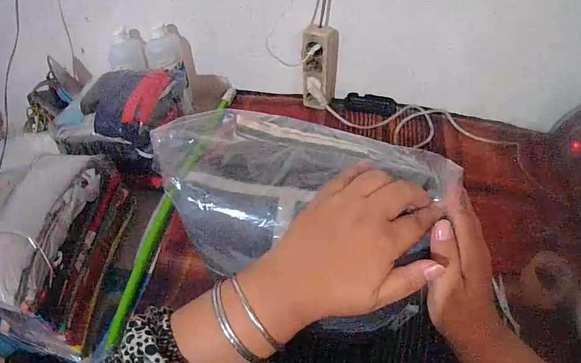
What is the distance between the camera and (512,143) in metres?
0.772

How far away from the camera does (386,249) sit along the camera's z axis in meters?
0.254

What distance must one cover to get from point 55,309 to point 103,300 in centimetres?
11.9

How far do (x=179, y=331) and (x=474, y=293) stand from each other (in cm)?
23.3

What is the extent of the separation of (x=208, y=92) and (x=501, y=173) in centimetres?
68.9

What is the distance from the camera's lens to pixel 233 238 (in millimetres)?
327

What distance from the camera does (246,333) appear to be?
0.826 ft

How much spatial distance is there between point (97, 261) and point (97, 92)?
1.035ft

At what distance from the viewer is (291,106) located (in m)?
0.878

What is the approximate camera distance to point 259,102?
91.3 cm

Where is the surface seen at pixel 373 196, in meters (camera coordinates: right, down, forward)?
(0.059, 0.011, 0.267)

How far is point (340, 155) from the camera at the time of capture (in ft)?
1.130

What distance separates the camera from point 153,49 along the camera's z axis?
0.822m

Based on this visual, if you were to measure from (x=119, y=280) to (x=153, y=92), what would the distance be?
343 mm

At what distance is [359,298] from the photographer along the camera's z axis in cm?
25.1

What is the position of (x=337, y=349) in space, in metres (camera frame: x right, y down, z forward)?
(0.062, 0.237, 0.503)

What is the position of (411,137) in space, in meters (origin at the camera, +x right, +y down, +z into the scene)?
(0.256, -0.099, 0.798)
